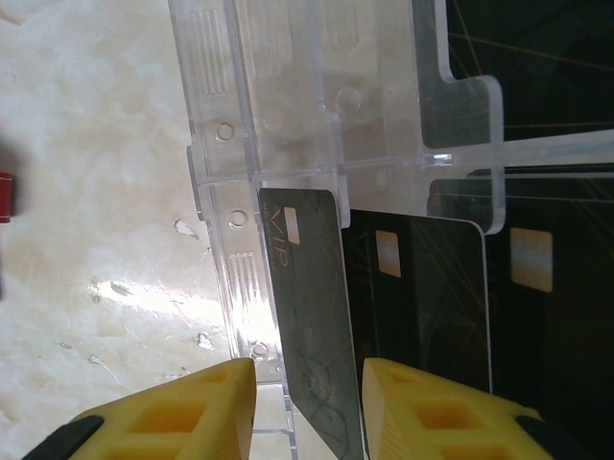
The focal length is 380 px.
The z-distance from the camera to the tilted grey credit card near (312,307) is 113 mm.
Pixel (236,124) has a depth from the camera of 155 mm.
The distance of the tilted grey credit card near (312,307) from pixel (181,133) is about 95 mm.
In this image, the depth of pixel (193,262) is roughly 169 mm.
